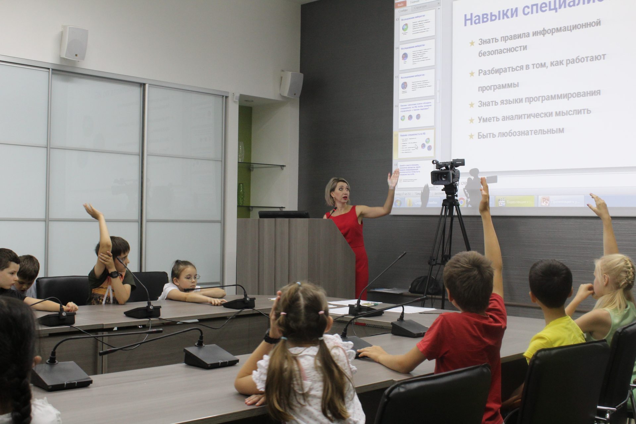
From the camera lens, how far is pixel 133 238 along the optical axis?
5.23m

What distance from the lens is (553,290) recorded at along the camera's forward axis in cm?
219

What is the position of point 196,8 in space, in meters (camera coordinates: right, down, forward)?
(-1.17, -1.97, 5.61)

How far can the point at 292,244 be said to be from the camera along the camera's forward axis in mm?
4922

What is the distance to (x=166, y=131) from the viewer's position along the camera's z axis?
17.9 ft

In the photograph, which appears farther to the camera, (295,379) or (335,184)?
(335,184)

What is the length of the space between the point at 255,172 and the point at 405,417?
17.9 ft

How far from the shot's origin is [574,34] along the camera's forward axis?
4.24 m

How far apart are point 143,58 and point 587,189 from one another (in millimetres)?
3875

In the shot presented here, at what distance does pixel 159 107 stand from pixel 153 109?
7cm

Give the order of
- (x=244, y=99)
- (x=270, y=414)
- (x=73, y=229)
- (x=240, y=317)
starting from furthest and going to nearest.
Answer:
(x=244, y=99), (x=73, y=229), (x=240, y=317), (x=270, y=414)

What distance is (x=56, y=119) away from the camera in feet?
15.6

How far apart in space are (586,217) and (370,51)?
2664 mm

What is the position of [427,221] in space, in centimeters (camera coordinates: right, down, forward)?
(99, 9, 523)

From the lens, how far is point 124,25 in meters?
5.11

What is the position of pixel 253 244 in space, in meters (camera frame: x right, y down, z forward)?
(-0.56, 0.28, 5.05)

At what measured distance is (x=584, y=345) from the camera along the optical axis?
174 centimetres

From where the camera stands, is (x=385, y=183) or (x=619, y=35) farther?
(x=385, y=183)

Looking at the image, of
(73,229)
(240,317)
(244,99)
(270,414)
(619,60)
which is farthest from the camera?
(244,99)

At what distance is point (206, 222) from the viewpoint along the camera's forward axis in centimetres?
573

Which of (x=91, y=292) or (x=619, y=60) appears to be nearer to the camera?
(x=91, y=292)

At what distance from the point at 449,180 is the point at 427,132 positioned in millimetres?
759

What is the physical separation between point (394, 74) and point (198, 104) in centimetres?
192
